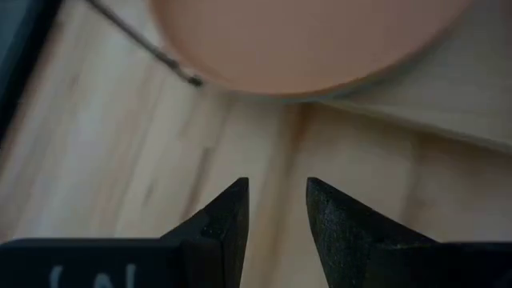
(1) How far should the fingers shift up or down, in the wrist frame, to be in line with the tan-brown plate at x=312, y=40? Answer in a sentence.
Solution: On the wrist cam picture, the tan-brown plate at x=312, y=40 is away from where the fingers aim, vertically, by 0.06m up.
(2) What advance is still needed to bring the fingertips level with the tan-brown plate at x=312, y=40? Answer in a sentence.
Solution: Along where the gripper points, the separation between its tips and the tan-brown plate at x=312, y=40 is 0.07m.
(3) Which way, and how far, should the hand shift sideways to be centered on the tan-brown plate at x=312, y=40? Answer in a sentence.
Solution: The lateral move that lines the hand up with the tan-brown plate at x=312, y=40 is 0.02m to the right.
